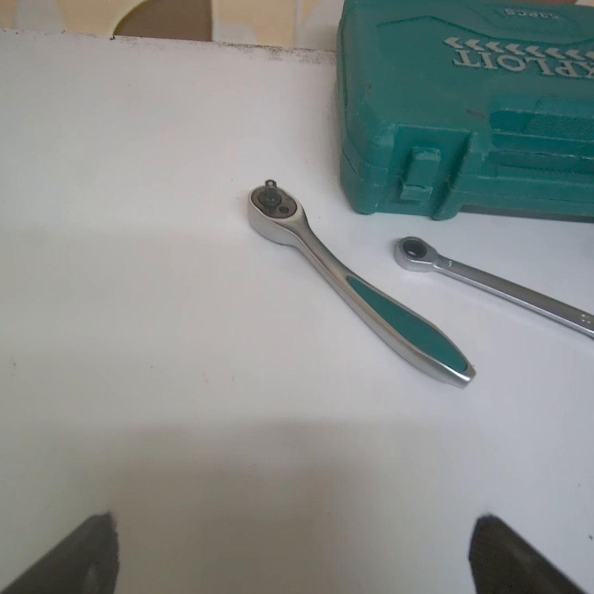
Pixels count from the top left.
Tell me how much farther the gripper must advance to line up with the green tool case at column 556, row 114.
about 179 millimeters
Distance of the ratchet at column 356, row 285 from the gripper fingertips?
about 125 millimeters
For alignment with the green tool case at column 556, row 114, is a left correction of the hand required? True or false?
false
